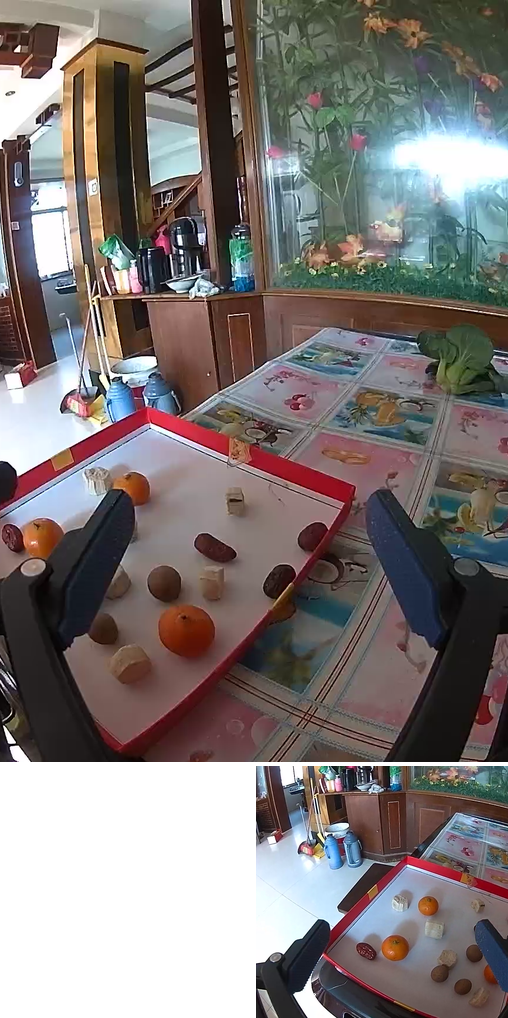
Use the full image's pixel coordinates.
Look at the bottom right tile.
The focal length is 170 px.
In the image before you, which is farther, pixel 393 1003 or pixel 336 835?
pixel 336 835

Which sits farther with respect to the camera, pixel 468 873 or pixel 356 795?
pixel 356 795

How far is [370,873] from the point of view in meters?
0.843

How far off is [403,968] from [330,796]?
202.1 centimetres

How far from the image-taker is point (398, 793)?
130.5 cm

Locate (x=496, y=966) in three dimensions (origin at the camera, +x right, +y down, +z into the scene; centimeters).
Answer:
(5.7, 4.1, 6.9)

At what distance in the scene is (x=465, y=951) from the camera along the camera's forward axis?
0.215 metres

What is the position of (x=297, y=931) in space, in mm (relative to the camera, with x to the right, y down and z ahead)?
(-641, 306, 1173)

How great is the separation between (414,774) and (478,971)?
153.1cm

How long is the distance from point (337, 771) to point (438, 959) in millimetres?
2069

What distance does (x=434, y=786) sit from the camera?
46.85 inches

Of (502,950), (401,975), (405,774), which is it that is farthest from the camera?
(405,774)

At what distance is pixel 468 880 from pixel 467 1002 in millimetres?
216

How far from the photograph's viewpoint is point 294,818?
3311 millimetres

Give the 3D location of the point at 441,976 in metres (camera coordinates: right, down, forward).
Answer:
(0.067, 0.103, 0.180)

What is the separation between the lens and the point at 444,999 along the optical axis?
171 millimetres

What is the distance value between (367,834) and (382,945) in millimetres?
1539

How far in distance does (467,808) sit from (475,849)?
0.939 meters

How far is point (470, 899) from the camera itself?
0.290m

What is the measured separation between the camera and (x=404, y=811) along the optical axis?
4.658ft

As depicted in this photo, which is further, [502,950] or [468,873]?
[468,873]

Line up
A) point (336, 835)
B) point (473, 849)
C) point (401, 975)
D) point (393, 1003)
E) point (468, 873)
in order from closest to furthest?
1. point (393, 1003)
2. point (401, 975)
3. point (468, 873)
4. point (473, 849)
5. point (336, 835)

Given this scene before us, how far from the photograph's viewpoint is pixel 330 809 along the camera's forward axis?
181.4cm
